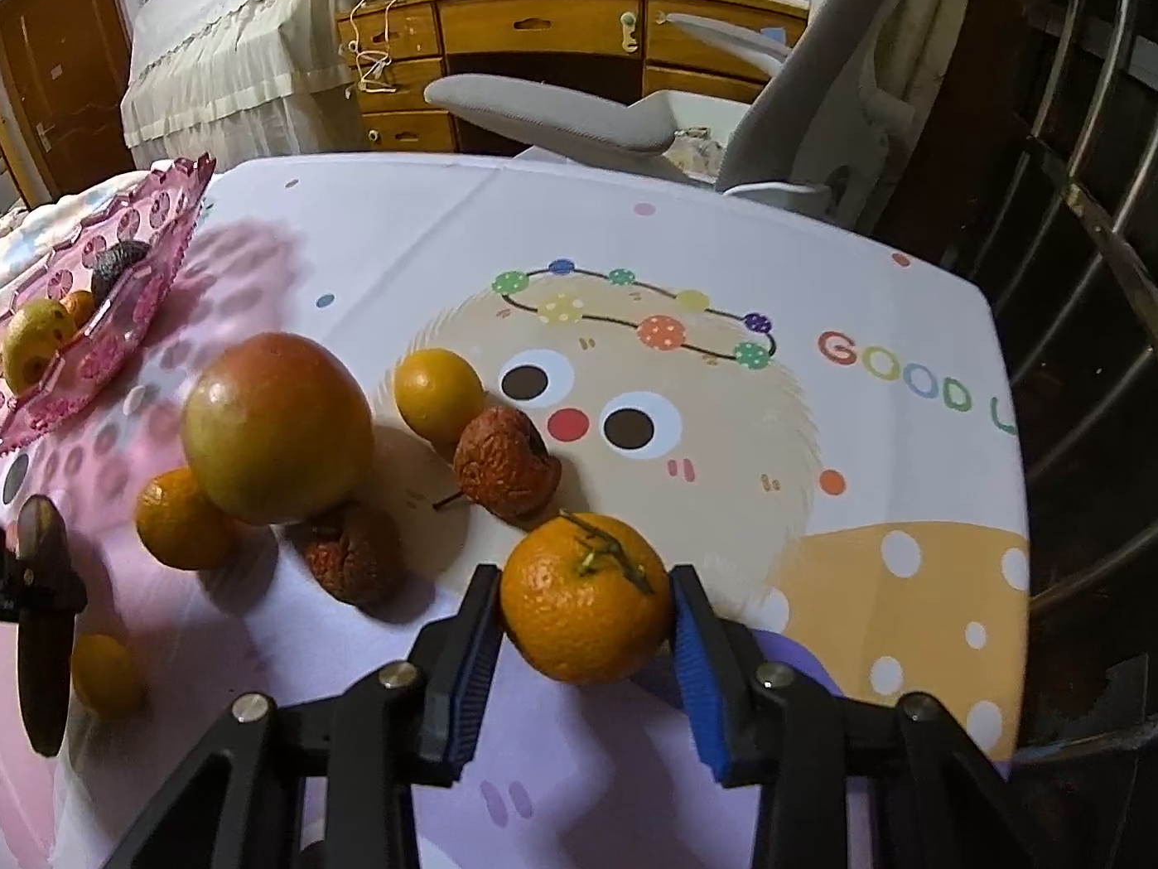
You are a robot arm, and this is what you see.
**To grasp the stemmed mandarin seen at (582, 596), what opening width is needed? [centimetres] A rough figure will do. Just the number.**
4

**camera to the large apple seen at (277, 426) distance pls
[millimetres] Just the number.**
116

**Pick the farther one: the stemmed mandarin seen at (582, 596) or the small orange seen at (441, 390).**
small orange

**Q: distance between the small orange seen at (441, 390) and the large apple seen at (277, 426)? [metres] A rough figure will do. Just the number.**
0.06

